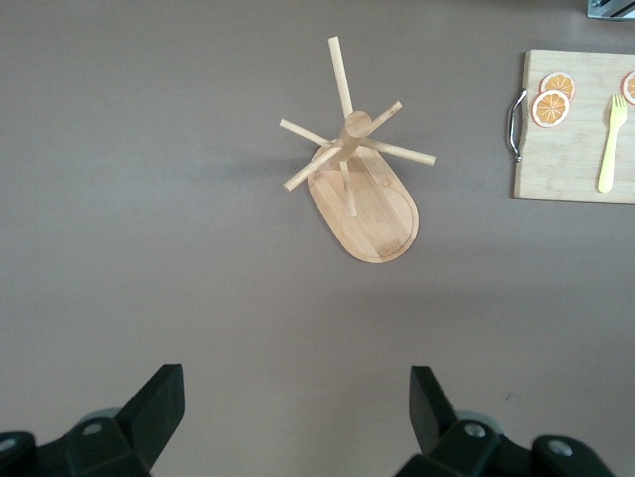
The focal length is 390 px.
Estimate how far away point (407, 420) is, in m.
0.68
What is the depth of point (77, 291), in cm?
63.6
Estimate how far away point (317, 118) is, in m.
0.63
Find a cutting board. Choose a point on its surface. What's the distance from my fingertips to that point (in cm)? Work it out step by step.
Where the fingertips would meet: pixel (296, 388), depth ≈ 16.4 cm
Cutting board: pixel (559, 168), depth ≈ 63.3 cm
Ahead = object depth − fingertip depth = 63.3 − 16.4 = 46.9 cm
Right of the fingertips ≈ 40.6 cm
Down from the fingertips ≈ -18.5 cm
Total distance = √(ahead² + right² + down²) = √(46.9² + 40.6² + (-18.5)²) = 64.7 cm
